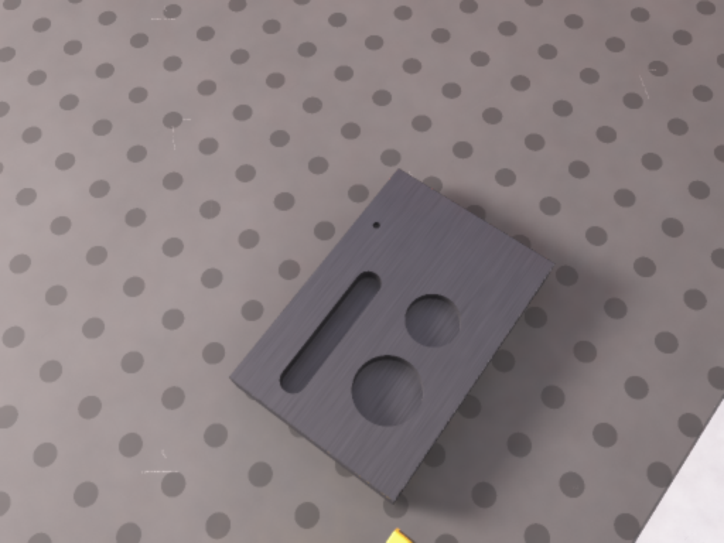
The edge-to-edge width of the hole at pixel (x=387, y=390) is 1.4 in.
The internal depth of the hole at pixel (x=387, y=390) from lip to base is 0.4 in.
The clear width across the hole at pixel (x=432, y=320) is 1.2 in.
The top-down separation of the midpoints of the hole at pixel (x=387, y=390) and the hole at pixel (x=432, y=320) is 1.7 in.
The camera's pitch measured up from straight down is 22 degrees.
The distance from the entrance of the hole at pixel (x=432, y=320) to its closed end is 0.3 in.
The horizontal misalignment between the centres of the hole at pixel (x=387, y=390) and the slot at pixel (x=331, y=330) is 1.7 in.
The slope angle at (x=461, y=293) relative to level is 0 degrees.
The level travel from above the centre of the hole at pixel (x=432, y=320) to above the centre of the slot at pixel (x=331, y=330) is 2.1 in.
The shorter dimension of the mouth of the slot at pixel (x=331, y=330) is 0.6 in.
